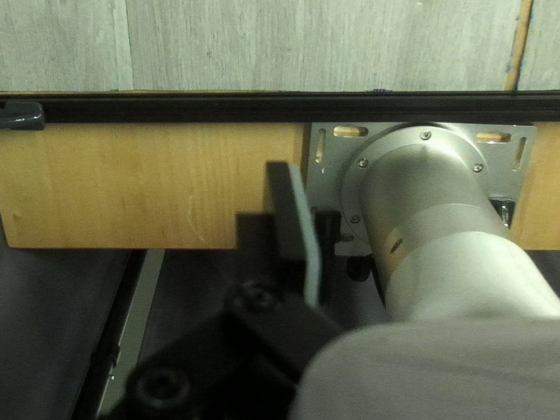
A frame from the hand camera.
How much distance separates the camera from point (197, 321)? Use cm. Answer in JSON.
=> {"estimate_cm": 77.2}
How much distance separates the camera from point (439, 85)? Use cm. Answer in JSON.
=> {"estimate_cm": 49.7}
How much distance separates the camera from point (171, 326)? Use cm. Answer in JSON.
=> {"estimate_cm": 76.1}
How much distance separates the camera from point (378, 333)? Use cm. Answer in JSON.
=> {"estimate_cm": 8.4}
